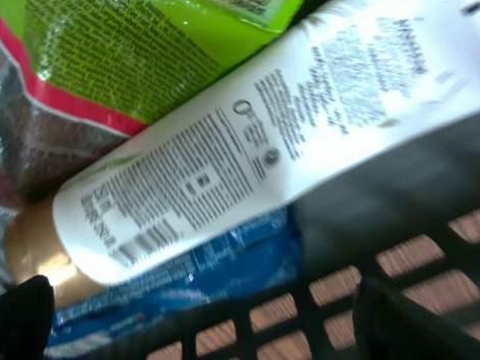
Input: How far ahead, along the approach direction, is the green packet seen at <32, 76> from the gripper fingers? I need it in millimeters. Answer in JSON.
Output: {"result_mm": 35}
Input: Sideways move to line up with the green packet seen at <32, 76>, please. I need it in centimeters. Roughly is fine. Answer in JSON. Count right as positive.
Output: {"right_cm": -5}
